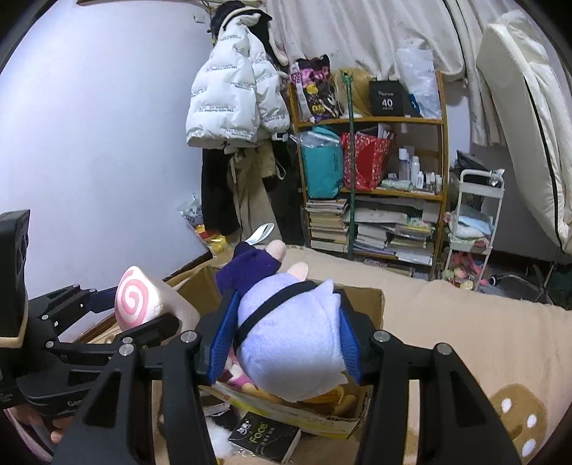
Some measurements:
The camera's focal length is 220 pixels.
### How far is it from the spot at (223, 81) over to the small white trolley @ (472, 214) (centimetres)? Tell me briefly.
Roughly 113.8 centimetres.

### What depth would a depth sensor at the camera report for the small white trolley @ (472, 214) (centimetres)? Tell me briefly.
66.9 centimetres from the camera.

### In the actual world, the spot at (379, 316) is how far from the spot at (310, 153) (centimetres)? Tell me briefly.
Just about 84.1 centimetres.

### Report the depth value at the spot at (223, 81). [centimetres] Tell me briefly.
It's about 67.8 centimetres away.

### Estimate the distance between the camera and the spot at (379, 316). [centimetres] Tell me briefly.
I'd estimate 18.9 centimetres.

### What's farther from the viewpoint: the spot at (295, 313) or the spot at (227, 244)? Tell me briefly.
The spot at (227, 244) lies farther out.

